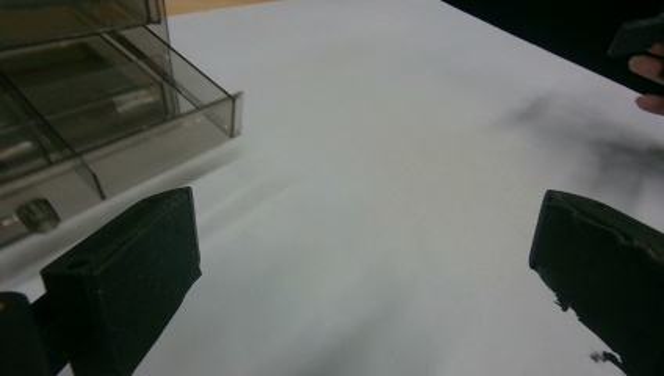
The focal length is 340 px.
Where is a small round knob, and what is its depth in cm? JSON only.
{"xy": [36, 213], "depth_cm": 12.7}
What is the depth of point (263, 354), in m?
0.156
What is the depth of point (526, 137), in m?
0.334
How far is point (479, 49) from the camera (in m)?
0.465
